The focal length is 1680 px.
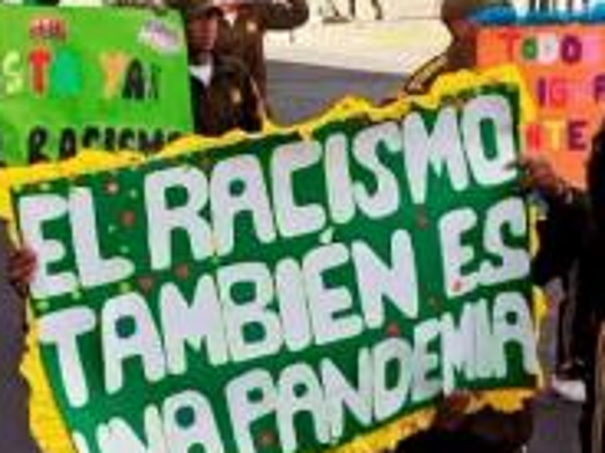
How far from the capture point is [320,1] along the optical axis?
2786 centimetres

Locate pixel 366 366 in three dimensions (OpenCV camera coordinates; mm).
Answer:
(150, 334, 4113)

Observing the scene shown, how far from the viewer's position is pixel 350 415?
4.10 meters

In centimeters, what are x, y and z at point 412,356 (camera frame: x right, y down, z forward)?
(26, 31, 418)

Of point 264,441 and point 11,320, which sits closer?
point 264,441

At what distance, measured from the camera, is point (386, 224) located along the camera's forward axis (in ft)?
13.5

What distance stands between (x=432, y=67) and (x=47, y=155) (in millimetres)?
1724

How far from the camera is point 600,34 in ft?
25.0

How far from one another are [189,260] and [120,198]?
222 mm

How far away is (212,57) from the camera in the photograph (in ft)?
24.8

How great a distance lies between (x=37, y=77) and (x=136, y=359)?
2245 millimetres

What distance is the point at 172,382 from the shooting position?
3.81 m

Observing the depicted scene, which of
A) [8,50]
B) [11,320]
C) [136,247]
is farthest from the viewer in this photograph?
[11,320]

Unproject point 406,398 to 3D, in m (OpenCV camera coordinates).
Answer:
(0.25, 0.42, 4.19)

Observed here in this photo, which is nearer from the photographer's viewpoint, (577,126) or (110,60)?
(110,60)

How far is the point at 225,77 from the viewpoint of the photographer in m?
7.62

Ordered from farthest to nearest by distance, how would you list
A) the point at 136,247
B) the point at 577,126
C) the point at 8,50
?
the point at 577,126 > the point at 8,50 > the point at 136,247

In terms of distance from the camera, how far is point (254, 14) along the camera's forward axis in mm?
12018

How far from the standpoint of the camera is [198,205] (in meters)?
3.85

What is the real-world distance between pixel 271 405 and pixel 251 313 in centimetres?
22

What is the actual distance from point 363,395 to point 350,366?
9 centimetres

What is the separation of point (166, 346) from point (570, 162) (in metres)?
4.25
